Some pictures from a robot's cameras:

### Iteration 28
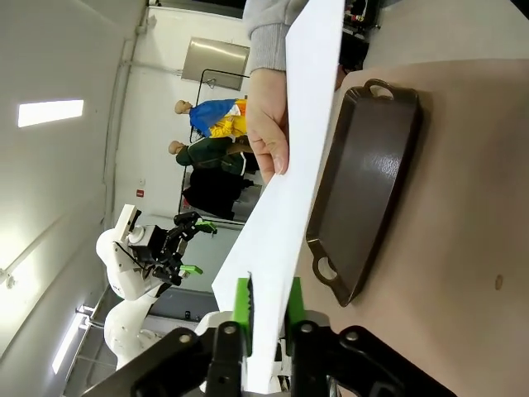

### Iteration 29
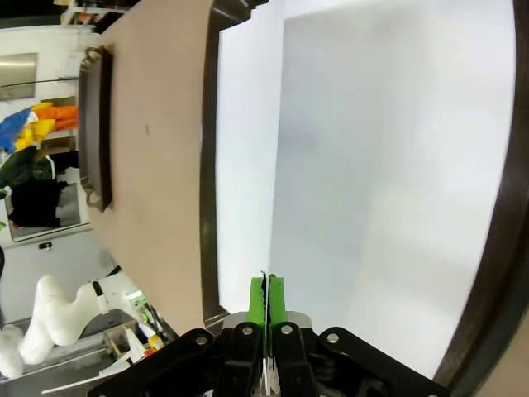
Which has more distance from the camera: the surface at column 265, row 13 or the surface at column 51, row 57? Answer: The surface at column 51, row 57, it's more distant.
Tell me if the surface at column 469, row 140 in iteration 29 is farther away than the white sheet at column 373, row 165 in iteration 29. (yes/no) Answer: No.
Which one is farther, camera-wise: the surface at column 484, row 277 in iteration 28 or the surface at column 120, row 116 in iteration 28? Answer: The surface at column 120, row 116 in iteration 28, it's more distant.
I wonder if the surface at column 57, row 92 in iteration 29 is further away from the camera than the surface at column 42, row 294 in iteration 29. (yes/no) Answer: Yes.
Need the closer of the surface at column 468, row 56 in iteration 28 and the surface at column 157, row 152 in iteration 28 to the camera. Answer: The surface at column 468, row 56 in iteration 28 sits closer.
